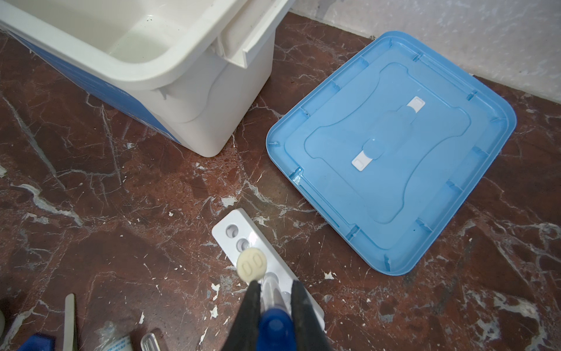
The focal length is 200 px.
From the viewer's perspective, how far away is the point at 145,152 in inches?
11.62

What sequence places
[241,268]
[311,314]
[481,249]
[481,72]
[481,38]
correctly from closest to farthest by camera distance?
[311,314] → [241,268] → [481,249] → [481,38] → [481,72]

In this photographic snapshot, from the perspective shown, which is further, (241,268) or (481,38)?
(481,38)

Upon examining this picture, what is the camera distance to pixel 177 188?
0.278 m

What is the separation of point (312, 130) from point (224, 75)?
15.3 cm

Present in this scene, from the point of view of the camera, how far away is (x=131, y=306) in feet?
0.762

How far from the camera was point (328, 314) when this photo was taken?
0.761ft

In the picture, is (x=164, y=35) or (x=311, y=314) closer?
(x=311, y=314)

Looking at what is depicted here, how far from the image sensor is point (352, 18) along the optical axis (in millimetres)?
394

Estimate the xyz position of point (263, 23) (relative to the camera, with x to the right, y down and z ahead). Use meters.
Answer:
(-0.008, -0.115, 0.159)

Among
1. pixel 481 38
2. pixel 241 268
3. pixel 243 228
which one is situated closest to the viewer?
pixel 241 268

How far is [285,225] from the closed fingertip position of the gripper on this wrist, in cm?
17.0

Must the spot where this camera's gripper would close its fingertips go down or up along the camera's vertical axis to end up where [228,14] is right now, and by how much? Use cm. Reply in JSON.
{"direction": "up", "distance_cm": 16.1}

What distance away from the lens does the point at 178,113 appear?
0.577ft

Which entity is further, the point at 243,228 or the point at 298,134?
the point at 298,134

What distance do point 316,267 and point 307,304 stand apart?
18.6 centimetres

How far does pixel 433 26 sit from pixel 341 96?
0.219 m

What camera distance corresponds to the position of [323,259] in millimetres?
251

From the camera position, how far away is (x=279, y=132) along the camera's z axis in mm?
299

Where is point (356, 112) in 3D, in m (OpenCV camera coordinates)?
(0.132, -0.095, 0.313)

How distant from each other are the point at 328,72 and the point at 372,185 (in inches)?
7.84

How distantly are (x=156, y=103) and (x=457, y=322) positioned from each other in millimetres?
387

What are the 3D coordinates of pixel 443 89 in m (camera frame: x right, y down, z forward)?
(0.285, -0.136, 0.329)

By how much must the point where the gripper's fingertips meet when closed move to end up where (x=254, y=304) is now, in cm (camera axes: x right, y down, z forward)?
(-0.6, -0.4, -1.7)

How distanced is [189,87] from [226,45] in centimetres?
4.3

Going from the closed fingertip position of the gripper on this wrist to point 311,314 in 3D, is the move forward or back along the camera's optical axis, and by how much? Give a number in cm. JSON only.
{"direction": "back", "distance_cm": 2.3}

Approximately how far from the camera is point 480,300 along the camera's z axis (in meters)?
0.239
